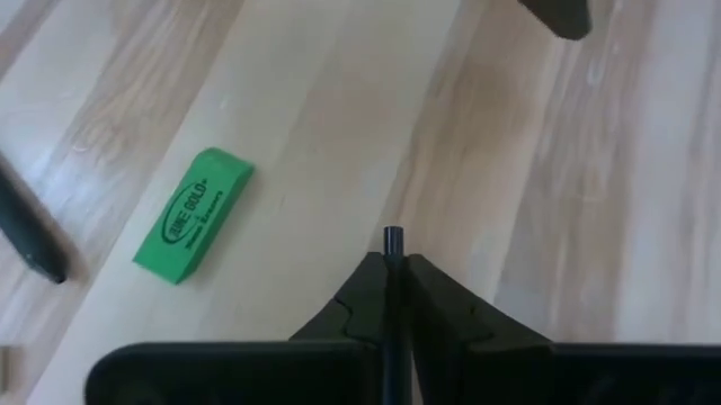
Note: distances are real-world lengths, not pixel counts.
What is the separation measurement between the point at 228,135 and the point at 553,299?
12.9cm

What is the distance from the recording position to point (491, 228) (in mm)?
123

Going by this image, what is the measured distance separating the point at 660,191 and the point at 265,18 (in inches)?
6.51

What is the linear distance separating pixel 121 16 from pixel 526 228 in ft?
0.642

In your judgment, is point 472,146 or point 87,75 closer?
point 472,146

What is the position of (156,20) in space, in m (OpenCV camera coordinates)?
(-0.093, -0.083, 0.163)

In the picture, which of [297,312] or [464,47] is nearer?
[297,312]

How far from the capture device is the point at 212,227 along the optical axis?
0.127 metres

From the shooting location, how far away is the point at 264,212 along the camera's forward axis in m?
0.132

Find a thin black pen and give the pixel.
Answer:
(392, 250)

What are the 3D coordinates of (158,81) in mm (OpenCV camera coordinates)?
(-86, -52, 153)

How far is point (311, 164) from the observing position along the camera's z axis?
13.5 cm

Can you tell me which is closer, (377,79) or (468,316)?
(468,316)

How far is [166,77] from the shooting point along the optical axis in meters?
0.153

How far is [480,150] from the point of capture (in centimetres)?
13.1

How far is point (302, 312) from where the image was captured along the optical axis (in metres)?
0.120

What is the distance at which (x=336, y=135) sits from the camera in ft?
0.454
